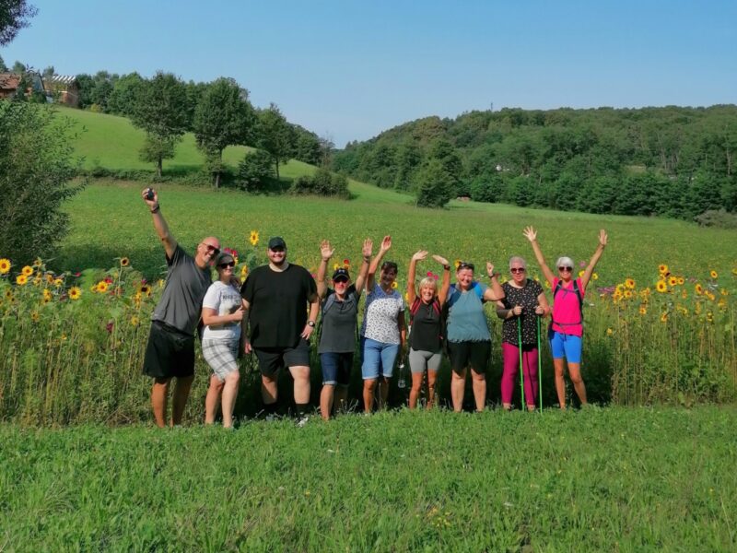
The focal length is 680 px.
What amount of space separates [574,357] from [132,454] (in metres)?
4.74

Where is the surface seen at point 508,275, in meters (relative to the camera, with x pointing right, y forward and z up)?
(4.06, 19.55, 0.04)

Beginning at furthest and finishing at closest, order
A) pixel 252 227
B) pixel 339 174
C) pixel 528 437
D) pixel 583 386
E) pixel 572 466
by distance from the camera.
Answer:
1. pixel 339 174
2. pixel 252 227
3. pixel 583 386
4. pixel 528 437
5. pixel 572 466

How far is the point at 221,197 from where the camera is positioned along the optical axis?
55719mm

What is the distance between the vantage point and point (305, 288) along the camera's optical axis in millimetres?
6688

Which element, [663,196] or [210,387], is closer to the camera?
[210,387]

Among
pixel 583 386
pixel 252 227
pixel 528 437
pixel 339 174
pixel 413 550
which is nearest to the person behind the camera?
pixel 413 550

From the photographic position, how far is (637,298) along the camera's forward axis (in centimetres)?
855

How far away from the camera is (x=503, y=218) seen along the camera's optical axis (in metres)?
52.2

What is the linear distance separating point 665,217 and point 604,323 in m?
72.7

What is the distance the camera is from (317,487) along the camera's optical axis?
442cm

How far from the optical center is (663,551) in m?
3.62

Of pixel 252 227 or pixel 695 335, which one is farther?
pixel 252 227

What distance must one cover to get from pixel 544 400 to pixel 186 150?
74100 millimetres

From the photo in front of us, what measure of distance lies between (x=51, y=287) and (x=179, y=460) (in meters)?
3.50

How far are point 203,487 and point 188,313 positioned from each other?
84.6 inches

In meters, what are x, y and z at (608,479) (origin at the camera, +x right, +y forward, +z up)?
(1.63, 4.61, -1.38)

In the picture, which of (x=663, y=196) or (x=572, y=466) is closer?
(x=572, y=466)

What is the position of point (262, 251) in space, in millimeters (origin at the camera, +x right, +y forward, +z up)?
(-3963, 25219, 943)

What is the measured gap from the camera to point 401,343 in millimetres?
7273

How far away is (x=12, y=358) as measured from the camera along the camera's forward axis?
6.17 metres

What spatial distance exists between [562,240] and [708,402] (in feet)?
90.1

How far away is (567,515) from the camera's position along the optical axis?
4047 mm
